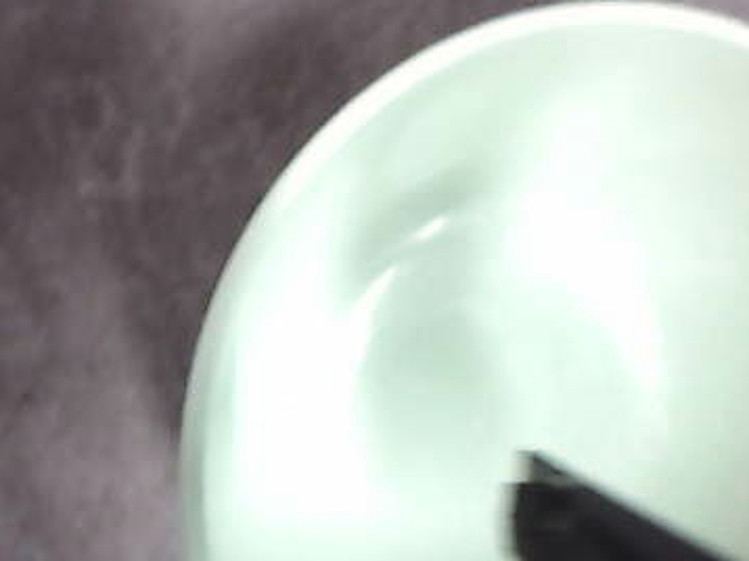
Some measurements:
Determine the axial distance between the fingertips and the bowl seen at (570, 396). 5.7 cm more.
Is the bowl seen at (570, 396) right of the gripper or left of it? I'm going with right.
